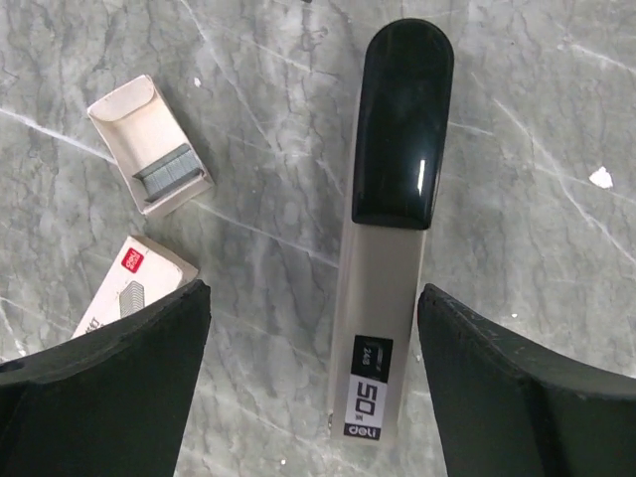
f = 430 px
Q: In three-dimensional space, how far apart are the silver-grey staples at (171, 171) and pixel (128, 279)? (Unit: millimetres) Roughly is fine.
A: 50 millimetres
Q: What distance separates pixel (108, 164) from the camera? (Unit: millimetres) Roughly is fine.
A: 199 millimetres
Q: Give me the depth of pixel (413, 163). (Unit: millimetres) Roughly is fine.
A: 130 millimetres
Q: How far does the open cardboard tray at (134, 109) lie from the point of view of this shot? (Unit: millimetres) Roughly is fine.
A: 194 millimetres
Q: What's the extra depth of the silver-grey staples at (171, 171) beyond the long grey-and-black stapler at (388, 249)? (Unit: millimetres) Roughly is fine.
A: 54 millimetres
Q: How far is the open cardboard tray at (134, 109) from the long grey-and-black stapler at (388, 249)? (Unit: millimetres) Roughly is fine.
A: 133 millimetres
